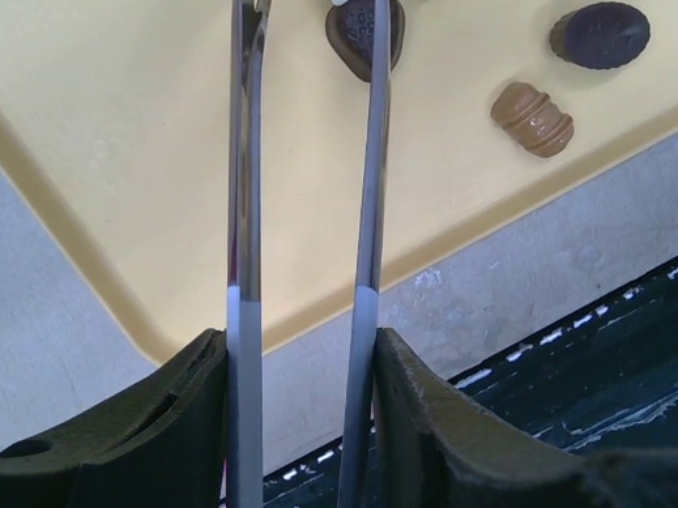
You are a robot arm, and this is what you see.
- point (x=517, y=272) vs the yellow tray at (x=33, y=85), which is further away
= point (x=517, y=272)
